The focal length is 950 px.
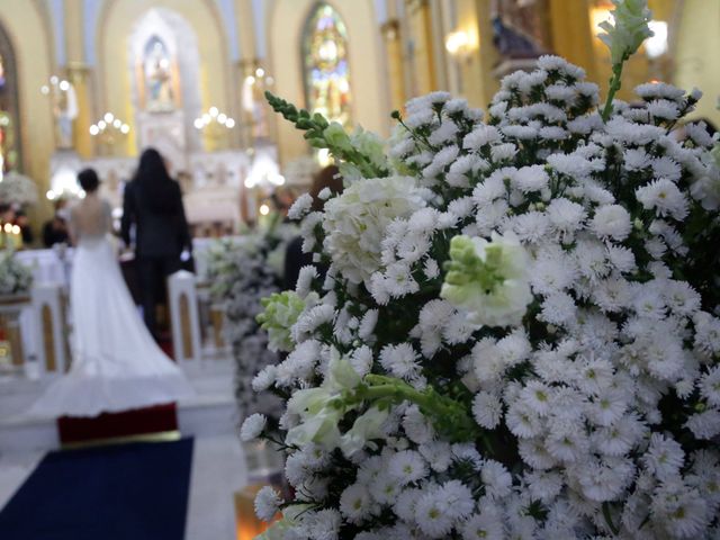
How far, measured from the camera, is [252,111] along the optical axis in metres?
18.5

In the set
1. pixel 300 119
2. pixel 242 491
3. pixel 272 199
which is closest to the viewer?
pixel 300 119

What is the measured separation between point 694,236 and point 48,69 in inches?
762

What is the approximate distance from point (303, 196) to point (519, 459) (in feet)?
1.64

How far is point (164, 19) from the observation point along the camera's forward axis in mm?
19781

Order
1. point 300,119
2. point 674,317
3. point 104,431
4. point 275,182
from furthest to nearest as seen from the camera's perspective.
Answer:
point 275,182
point 104,431
point 300,119
point 674,317

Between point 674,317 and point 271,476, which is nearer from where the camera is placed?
point 674,317

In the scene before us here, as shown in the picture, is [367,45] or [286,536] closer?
[286,536]

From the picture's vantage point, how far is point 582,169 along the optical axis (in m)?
1.06

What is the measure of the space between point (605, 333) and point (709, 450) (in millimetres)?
160

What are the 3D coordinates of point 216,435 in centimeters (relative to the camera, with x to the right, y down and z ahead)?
(-103, 120, 686)

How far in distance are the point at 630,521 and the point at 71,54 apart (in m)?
19.4

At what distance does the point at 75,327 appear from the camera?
7383 millimetres

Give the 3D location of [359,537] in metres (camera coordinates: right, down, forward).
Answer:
(0.00, 0.29, 1.03)

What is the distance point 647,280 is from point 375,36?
753 inches

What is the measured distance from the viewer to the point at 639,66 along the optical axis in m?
8.56

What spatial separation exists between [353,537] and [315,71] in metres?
19.6

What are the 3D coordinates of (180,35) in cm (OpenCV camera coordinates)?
(-375, -490, 1988)

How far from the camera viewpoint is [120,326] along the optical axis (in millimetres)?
7465

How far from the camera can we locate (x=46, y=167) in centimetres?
1866

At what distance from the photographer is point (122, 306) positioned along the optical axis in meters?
7.52

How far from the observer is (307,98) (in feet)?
65.8
